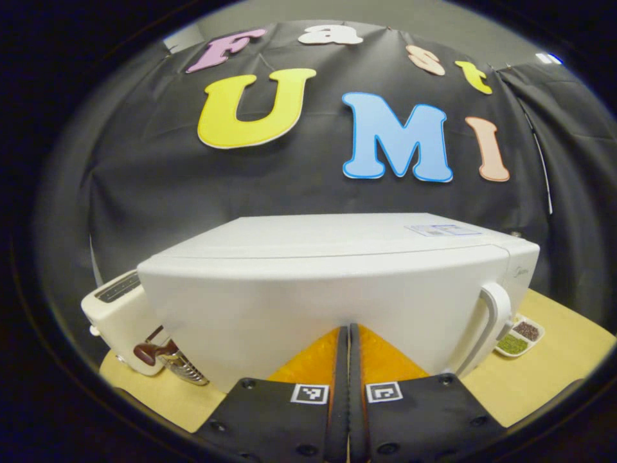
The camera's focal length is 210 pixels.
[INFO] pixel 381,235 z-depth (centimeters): 21.4
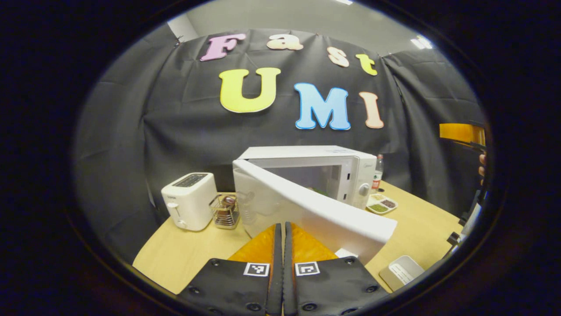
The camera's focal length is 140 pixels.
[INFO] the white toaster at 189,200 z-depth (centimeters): 34.0
